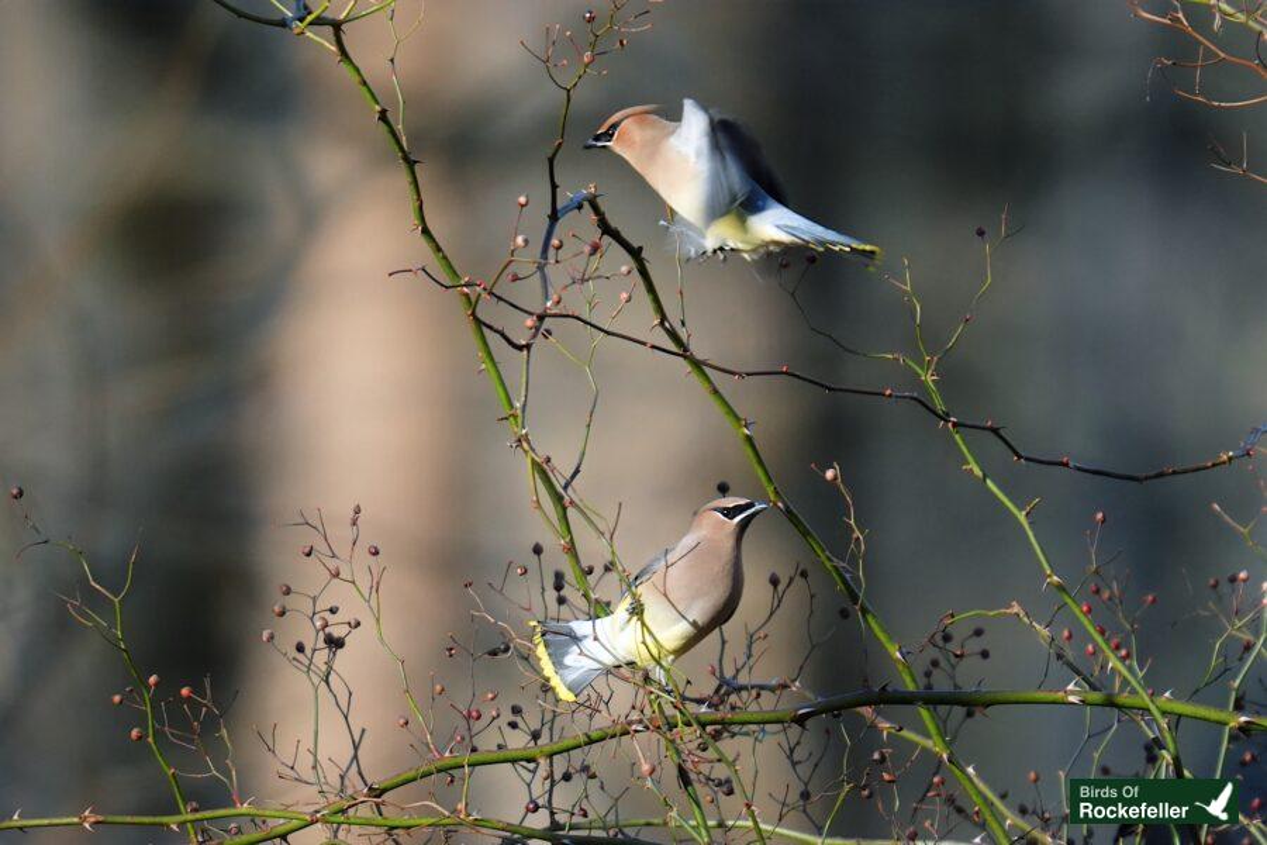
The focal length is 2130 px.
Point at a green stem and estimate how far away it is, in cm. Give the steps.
Pixel: (470, 321)
Endpoints: (335, 26), (597, 609)
Size in pixels = sqrt((597 - 335)**2 + (609 - 26)**2) = 639 px
Actual size ~ 32.2 cm
Distance = focal length * actual size / size in pixels = 2130 * 32.2 / 639 = 107.3 cm
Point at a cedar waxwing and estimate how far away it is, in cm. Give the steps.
Pixel: (715, 183)
Endpoints: (611, 116), (879, 257)
Size in pixels = sqrt((879 - 611)**2 + (257 - 116)**2) = 303 px
Actual size ~ 16.1 cm
Distance = focal length * actual size / size in pixels = 2130 * 16.1 / 303 = 113.2 cm
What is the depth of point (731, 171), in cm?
113.6
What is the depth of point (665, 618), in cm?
112.2
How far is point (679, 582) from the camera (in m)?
1.12
